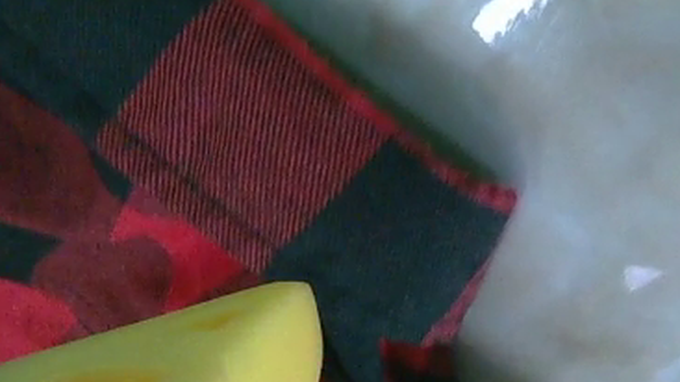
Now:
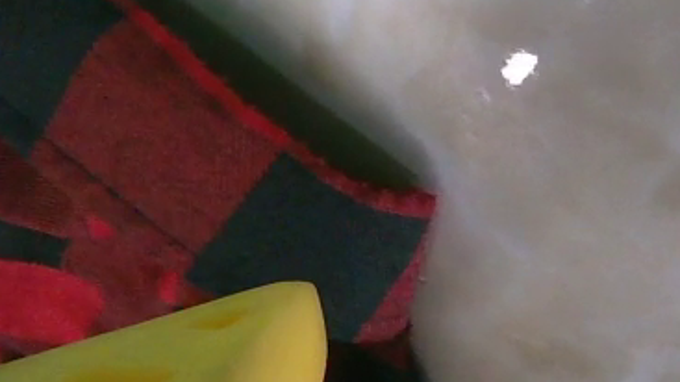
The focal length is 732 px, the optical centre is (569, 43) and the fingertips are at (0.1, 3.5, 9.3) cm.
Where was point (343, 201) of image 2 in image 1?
[445, 192]
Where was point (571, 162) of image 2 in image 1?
[652, 136]
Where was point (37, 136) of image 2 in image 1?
[107, 118]
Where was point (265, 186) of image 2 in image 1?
[367, 175]
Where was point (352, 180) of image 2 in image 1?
[454, 170]
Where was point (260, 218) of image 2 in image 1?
[356, 210]
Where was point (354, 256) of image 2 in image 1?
[441, 251]
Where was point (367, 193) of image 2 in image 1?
[468, 184]
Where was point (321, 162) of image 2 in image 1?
[427, 150]
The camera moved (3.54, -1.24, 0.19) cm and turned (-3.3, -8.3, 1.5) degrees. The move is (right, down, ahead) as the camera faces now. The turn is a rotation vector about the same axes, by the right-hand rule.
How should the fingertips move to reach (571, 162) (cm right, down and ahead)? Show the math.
In image 1: (652, 136)
Lens distortion: small
With the camera's turn undone = (652, 136) rotated by (3.3, 8.3, -1.5) degrees = (763, 92)
Disparity in x = 763 − 571 = 192 px
Pixels from centre = 763 − 569 = 194 px
Depth = (focal length × move right − pixels from centre × move ahead) ÷ disparity = (732 × 3.54 − 194 × 0.19) ÷ 192 = (2591.28 − 36.86) ÷ 192 = 2554.42 ÷ 192 = 13.3 cm
Right of the camera = (x − centre x) × depth ÷ focal length = (571 − 569) × 13.3 ÷ 732 = 0.0 cm
Down from the camera = (y − centre y) × depth ÷ focal length = (162 − 43) × 13.3 ÷ 732 = 2.2 cm
From the fingertips = (right, down, depth) − fingertips = (0.0, 2.2, 13.3) − (0.1, 3.5, 9.3) = (-0.1, -1.3, 4.0) cm
If I closed now, would that point be between the fingertips? no
